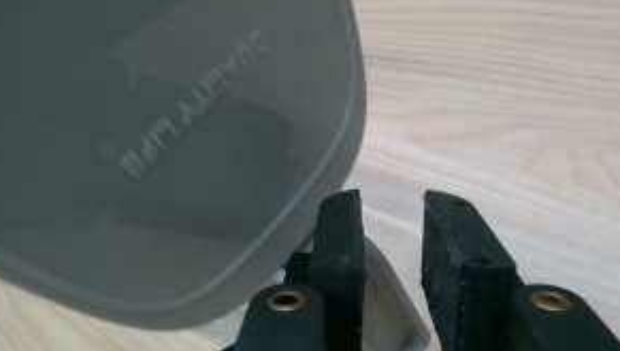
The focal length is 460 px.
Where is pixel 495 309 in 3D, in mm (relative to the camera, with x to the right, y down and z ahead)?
(30, 22, 72)

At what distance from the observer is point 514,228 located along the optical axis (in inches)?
7.63

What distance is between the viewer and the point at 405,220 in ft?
0.710

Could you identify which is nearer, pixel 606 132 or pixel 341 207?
pixel 341 207

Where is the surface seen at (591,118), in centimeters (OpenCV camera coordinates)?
(13.7, -2.8, 21.4)

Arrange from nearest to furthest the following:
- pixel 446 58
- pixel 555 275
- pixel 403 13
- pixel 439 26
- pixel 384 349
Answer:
pixel 384 349
pixel 555 275
pixel 446 58
pixel 439 26
pixel 403 13

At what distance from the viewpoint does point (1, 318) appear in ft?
0.898

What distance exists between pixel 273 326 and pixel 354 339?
0.061 ft

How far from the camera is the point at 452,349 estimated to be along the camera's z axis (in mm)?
76

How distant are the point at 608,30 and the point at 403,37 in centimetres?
11.9

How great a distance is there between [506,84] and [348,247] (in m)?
0.204

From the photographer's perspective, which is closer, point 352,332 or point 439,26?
point 352,332

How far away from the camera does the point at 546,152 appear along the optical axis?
0.212 meters

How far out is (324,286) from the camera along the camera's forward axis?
0.246 feet

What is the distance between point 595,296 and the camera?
165 millimetres

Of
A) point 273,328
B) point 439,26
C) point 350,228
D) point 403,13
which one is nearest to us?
point 273,328

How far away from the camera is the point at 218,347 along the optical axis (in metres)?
0.211

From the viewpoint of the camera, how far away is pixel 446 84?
0.263 metres

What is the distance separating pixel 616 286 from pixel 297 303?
15.4cm

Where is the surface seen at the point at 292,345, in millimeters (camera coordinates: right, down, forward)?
(-2, 22, 60)

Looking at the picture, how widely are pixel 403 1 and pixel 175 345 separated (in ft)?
0.864

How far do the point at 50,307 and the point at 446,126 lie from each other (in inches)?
9.38

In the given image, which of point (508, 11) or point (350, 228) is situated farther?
point (508, 11)
